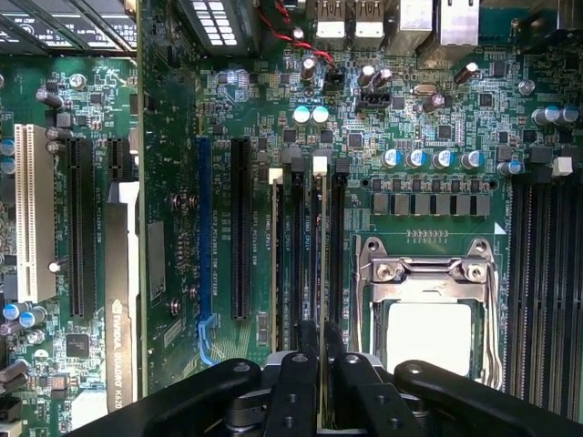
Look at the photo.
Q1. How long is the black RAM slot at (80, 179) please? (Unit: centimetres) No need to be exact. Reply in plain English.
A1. Probably 9 centimeters.

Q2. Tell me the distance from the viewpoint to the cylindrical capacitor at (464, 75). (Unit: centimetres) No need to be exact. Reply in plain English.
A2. Somewhere near 17 centimeters.

